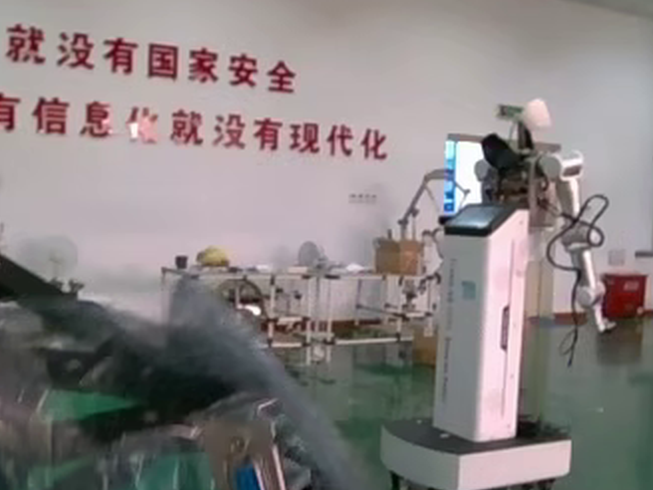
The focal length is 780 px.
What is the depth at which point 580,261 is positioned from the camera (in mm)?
3247

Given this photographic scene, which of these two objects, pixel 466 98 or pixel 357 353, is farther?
pixel 466 98

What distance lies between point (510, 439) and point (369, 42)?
568.0 cm

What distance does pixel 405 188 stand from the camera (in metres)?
8.372

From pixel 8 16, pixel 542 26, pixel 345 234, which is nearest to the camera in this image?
pixel 8 16

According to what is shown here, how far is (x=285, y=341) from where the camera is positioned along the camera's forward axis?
21.503 feet

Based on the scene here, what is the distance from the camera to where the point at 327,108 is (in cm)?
791.9

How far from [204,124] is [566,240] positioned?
15.413ft

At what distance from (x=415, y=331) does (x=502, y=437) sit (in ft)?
11.853

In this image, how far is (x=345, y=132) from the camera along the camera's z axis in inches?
316.05

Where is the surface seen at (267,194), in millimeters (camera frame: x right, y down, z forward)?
(-584, -493, 7633)

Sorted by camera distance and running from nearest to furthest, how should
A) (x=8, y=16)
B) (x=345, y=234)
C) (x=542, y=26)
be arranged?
(x=8, y=16) < (x=345, y=234) < (x=542, y=26)

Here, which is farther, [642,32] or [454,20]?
[642,32]

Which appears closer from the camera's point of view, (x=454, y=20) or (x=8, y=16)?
(x=8, y=16)

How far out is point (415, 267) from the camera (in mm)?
6554

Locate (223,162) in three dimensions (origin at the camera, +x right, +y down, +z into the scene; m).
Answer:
(-0.984, -0.784, 7.405)

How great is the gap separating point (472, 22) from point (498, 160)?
574.3 centimetres

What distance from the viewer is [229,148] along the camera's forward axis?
7.432 meters

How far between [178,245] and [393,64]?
2.986 m

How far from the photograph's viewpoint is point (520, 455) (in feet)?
10.092

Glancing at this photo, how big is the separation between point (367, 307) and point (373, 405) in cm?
286.9

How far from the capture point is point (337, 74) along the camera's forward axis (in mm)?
7956

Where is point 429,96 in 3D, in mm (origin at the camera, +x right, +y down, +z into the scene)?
(1075, -1577, 8491)
